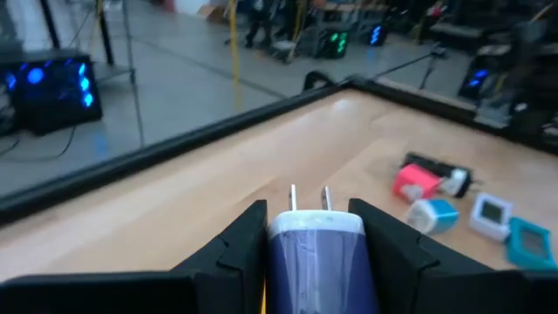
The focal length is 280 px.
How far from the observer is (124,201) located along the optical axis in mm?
282

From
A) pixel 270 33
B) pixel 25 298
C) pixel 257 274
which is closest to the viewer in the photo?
pixel 25 298

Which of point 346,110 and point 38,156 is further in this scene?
point 38,156

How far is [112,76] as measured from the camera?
2.56m

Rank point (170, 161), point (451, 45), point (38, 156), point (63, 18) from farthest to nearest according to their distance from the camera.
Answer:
point (63, 18) → point (38, 156) → point (451, 45) → point (170, 161)

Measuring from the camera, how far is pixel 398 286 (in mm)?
68

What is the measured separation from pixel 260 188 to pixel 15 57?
2.24m

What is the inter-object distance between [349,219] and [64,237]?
25.9 centimetres

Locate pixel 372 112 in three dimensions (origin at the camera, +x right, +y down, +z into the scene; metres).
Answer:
(0.185, -0.095, 0.571)

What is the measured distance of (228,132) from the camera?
41.7 cm

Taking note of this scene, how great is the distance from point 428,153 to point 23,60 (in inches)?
88.73

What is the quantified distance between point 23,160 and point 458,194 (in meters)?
2.09

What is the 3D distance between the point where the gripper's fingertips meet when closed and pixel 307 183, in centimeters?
23.3

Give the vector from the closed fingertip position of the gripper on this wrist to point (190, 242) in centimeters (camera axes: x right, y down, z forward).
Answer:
(-9.0, 5.4, 13.8)

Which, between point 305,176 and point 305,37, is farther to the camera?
point 305,37

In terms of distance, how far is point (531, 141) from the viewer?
0.51m

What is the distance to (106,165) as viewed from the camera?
0.978 feet

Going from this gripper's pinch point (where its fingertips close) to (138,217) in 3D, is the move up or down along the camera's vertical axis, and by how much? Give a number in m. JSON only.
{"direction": "down", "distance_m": 0.035}

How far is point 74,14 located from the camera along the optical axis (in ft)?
10.09

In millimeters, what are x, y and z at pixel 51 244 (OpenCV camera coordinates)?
(-188, 69, 229)

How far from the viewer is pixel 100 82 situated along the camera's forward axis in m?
2.70

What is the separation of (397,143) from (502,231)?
208mm

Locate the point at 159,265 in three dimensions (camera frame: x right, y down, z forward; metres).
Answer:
(-0.098, 0.085, 0.225)

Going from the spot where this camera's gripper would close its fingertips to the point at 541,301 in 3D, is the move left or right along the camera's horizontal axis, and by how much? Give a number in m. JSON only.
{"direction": "right", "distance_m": 0.023}

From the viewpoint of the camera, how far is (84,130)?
193.1 cm

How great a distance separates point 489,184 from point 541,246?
0.418ft

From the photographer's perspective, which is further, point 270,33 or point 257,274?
point 270,33
